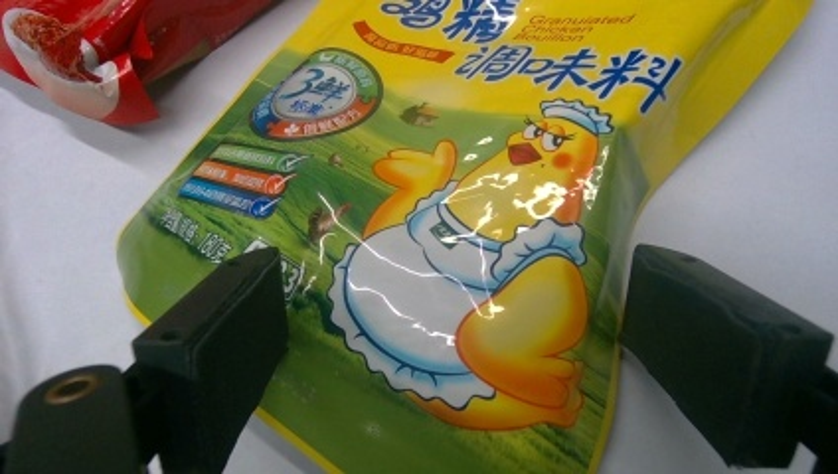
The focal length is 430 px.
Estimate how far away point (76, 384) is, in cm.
5.6
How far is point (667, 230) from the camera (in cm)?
11.3
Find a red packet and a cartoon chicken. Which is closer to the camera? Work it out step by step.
Red packet: pixel (87, 48), depth ≈ 14.0 cm
Cartoon chicken: pixel (457, 295), depth ≈ 9.0 cm
Depths: 9.0 < 14.0
Closer to the camera: cartoon chicken
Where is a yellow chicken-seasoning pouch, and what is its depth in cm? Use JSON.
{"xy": [443, 149], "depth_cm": 10.9}
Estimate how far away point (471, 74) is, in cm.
12.3
